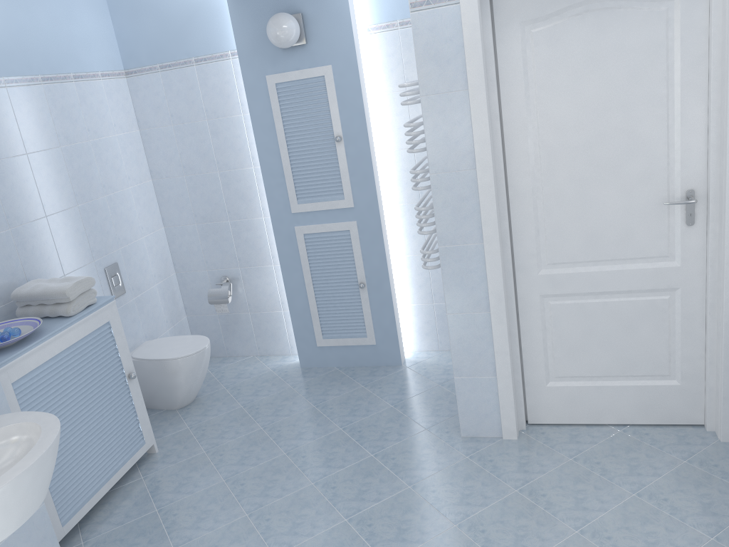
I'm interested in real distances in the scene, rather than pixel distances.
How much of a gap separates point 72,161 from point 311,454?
211 centimetres

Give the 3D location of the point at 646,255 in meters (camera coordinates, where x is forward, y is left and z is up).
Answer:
(2.77, -1.24, 0.08)

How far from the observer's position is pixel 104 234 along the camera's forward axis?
12.4 ft

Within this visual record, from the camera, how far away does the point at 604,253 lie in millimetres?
2815

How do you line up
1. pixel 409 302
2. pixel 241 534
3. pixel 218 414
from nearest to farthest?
pixel 241 534 → pixel 218 414 → pixel 409 302

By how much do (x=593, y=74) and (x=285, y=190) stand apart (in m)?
1.92

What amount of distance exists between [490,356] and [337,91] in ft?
5.59

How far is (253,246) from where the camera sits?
425 centimetres

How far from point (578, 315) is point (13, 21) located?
3.17 metres

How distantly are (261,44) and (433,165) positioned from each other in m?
1.46

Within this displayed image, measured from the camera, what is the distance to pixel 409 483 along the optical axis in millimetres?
2878

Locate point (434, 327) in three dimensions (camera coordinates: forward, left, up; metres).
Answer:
(4.11, -0.46, -0.35)

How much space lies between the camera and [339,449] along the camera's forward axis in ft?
10.6

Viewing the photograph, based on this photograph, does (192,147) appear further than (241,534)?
Yes

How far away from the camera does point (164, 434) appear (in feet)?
12.0

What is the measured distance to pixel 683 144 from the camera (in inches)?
102

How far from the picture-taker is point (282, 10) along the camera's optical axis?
3.49 metres

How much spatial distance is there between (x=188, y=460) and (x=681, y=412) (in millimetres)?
2478

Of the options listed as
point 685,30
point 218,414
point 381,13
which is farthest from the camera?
point 218,414

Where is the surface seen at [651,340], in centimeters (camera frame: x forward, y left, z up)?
(289, -131, -31)

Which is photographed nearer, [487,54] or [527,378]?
[487,54]

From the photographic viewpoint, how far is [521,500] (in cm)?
266

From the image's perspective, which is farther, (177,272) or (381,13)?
(177,272)
